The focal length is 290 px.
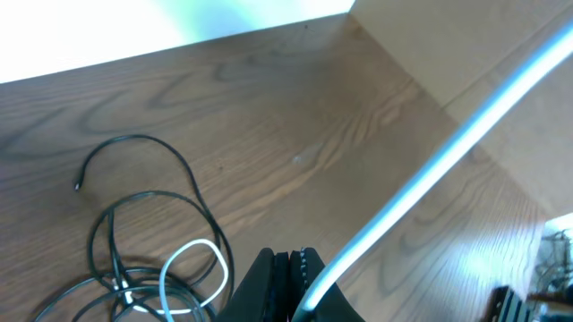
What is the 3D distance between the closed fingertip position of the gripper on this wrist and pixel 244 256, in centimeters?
32.6

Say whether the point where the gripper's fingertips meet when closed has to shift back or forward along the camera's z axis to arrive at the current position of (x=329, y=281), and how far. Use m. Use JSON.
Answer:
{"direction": "back", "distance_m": 0.025}

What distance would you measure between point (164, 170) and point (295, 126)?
0.839 ft

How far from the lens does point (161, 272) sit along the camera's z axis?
13.48 inches

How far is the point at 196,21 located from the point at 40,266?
443 millimetres

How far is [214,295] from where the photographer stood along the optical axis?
0.360m

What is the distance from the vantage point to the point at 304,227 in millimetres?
461

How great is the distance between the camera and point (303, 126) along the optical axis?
57.3 cm

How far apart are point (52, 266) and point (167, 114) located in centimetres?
25.1

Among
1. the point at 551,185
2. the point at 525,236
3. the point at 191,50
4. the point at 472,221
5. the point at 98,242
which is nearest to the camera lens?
the point at 98,242

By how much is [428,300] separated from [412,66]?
0.633 m

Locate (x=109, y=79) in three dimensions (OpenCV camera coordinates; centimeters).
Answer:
(-28.3, -13.0, 45.6)

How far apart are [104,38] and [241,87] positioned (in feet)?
0.753

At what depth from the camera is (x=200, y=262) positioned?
375mm

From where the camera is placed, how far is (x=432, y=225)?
1.888 feet

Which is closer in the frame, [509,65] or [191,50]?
[191,50]

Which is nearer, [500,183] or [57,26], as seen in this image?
[57,26]

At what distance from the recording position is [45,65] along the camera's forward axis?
0.411 metres

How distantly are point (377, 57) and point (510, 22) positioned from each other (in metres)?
0.307

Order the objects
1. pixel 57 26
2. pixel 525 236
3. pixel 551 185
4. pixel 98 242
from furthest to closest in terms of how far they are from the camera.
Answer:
pixel 551 185 > pixel 525 236 > pixel 57 26 > pixel 98 242

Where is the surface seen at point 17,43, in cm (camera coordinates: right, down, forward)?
(-34.5, -15.0, 36.7)

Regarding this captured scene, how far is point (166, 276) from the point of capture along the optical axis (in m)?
0.350

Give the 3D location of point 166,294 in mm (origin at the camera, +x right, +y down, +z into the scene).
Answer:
(-143, 157, 339)

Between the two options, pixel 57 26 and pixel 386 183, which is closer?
pixel 57 26

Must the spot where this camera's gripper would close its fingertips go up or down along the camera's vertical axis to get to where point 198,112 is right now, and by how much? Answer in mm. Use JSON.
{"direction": "up", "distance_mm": 117}

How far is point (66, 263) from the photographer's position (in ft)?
1.047

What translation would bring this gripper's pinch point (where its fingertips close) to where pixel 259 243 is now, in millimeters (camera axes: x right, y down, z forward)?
(-41, 85, 323)
